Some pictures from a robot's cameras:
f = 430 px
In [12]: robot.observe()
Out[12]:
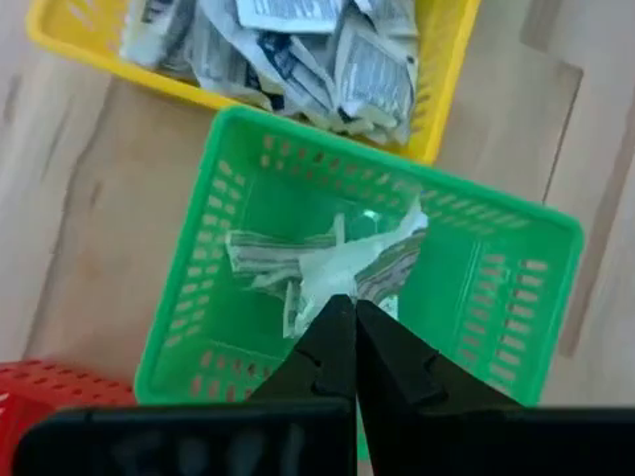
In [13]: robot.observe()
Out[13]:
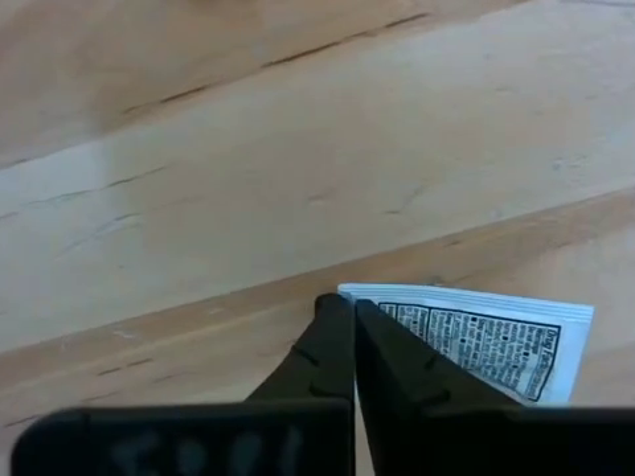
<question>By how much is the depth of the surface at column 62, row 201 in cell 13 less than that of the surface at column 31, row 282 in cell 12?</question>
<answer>117 millimetres</answer>
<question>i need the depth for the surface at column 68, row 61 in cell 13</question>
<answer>69 millimetres</answer>
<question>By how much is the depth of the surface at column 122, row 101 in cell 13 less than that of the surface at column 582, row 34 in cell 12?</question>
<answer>168 millimetres</answer>
